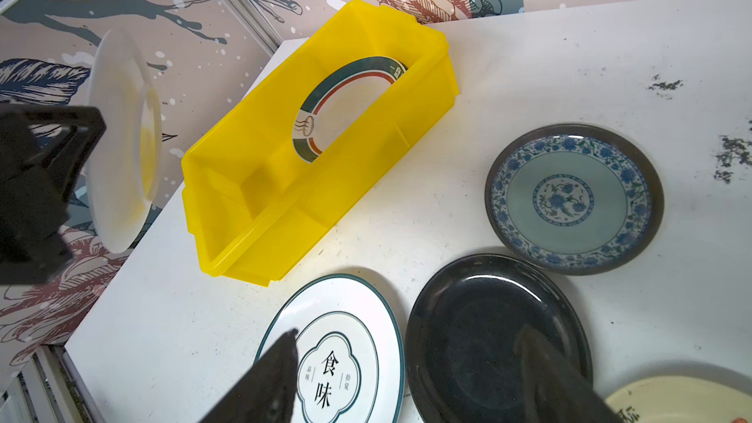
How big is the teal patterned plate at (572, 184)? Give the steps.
Physical span ≈ 14.8 cm
Edge pixels: (551, 270), (597, 127)
Apparent span = √((597 − 551)² + (270 − 127)²) = 150 px
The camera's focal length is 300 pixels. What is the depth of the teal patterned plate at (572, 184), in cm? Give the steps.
Depth = focal length × physical span ÷ apparent span = 300 × 14.8 ÷ 150 = 29.6 cm
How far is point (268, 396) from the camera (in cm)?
7.4
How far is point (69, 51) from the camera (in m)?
0.511
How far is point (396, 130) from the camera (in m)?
0.373
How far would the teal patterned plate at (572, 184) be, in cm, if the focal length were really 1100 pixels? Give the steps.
Depth = focal length × physical span ÷ apparent span = 1100 × 14.8 ÷ 150 = 108.5 cm
